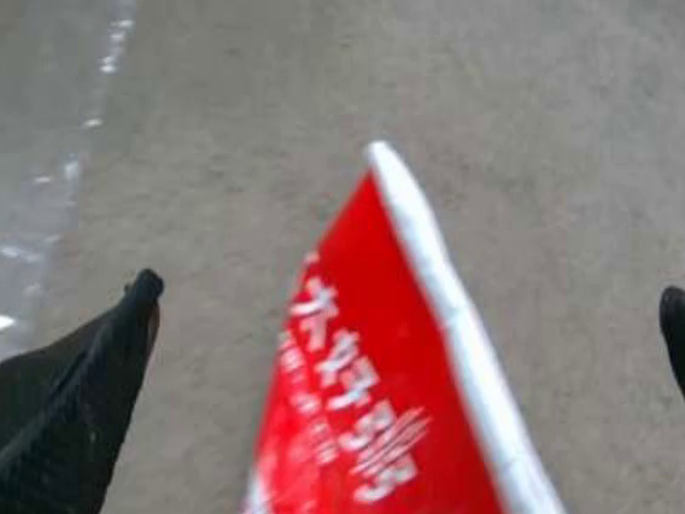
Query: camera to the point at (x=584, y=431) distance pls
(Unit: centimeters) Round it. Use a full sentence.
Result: Measured from the camera, the point at (x=584, y=431) is 24 cm away.
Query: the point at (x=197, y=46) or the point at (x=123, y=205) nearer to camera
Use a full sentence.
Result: The point at (x=197, y=46) and the point at (x=123, y=205) differ in depth, and the closer of them is the point at (x=123, y=205).
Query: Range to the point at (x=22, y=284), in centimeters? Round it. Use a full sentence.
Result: The estimated depth of the point at (x=22, y=284) from the camera is 23 cm.
